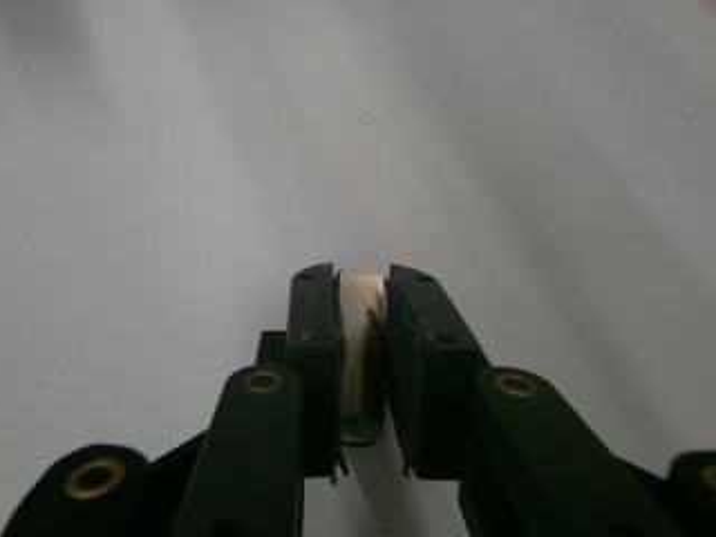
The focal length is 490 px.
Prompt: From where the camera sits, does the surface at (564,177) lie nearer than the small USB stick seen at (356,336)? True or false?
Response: False.

